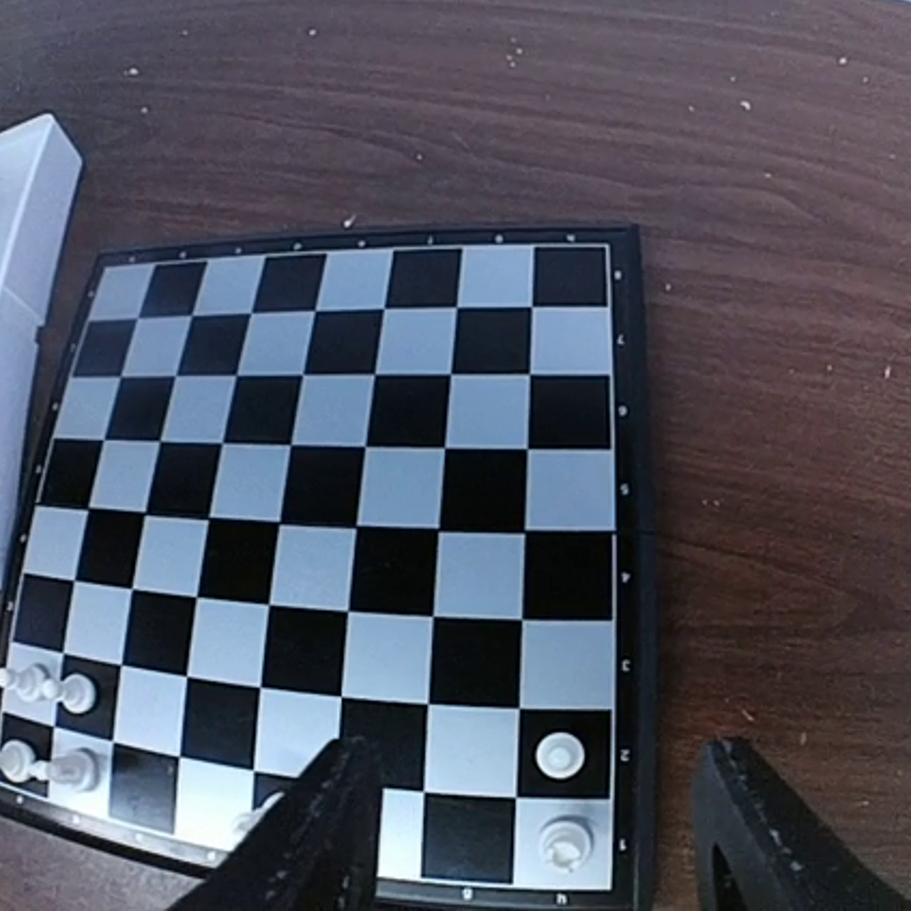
How much do the fingers need to go left or right to get in line with the black square seen at 482,480?
Answer: Left: 0.7 inches
The white pawn seen at 76,695 left of the gripper?
A: Yes B: No
Answer: A
Should the end effector go left or right so it's aligned with the board seen at 338,497?
A: left B: right
Answer: A
